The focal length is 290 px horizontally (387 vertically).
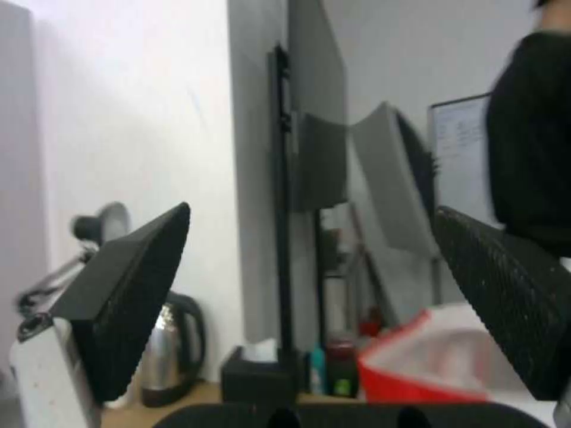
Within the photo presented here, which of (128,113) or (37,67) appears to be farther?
(37,67)

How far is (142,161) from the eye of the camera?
91.6 cm

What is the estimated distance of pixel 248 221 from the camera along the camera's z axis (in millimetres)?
846

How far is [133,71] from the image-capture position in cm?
90.1

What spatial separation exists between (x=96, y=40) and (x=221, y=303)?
2.542 ft

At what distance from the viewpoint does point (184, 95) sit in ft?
2.756

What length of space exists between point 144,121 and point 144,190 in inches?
6.37

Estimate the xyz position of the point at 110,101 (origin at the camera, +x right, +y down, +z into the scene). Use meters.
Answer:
(-0.574, -0.273, 0.933)

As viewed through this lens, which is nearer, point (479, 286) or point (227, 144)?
point (479, 286)

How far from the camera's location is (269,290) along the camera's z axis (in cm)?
90.4

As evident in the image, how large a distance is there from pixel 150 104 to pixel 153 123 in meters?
0.047

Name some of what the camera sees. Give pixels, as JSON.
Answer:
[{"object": "takeout bag", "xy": [428, 368]}]

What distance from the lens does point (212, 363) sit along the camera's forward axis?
885 mm

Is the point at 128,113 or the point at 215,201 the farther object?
the point at 128,113

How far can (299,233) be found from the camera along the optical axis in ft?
3.356

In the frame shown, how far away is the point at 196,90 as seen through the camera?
0.827 metres

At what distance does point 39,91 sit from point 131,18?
1.516 ft

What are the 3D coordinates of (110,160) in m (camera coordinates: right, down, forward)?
(-0.588, -0.134, 0.953)
